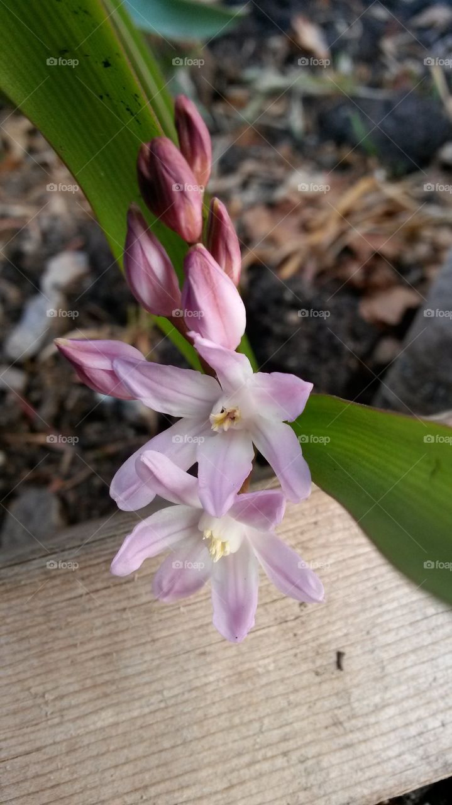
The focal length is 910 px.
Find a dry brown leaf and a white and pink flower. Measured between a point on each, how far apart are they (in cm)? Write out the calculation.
Dry brown leaf: at (388, 305), depth ≈ 30.0 cm
White and pink flower: at (214, 548), depth ≈ 15.1 cm
Difference across the image ≈ 7.9 cm
Depth difference = 30.0 - 15.1 = 14.9 cm
Total distance = sqrt(difference across the image^2 + depth difference^2) = sqrt(7.9^2 + 14.9^2) = 16.9 cm
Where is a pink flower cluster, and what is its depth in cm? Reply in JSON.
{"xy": [202, 405], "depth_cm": 15.5}
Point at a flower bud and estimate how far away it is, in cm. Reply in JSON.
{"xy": [149, 268], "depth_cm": 15.7}
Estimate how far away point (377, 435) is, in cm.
14.5
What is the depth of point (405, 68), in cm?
38.0
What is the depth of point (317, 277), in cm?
31.1
